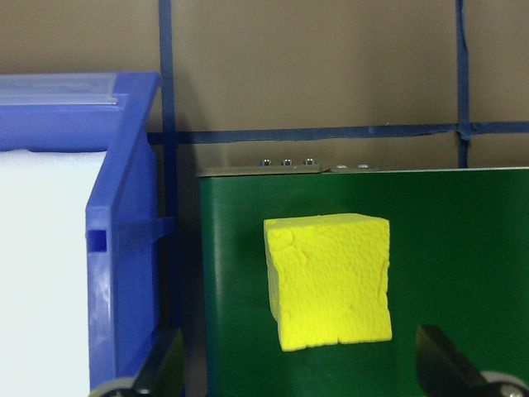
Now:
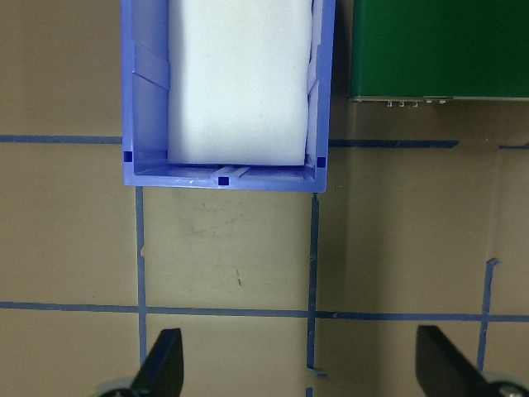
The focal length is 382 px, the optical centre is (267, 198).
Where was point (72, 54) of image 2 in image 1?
out of view
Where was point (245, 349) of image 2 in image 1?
out of view
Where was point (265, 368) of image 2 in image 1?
out of view
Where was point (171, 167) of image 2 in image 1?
out of view
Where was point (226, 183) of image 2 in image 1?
out of view
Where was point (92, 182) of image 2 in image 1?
out of view
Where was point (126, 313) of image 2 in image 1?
out of view
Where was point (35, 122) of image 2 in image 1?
out of view
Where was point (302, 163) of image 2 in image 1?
out of view
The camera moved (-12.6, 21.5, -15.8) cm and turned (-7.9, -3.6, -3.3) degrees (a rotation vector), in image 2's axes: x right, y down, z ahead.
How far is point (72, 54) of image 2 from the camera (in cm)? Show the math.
In image 1: out of view, so can't triangulate
Depth by eye ≈ 56.6 cm
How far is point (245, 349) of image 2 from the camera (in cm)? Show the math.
In image 1: out of view, so can't triangulate
Depth by eye ≈ 62.9 cm
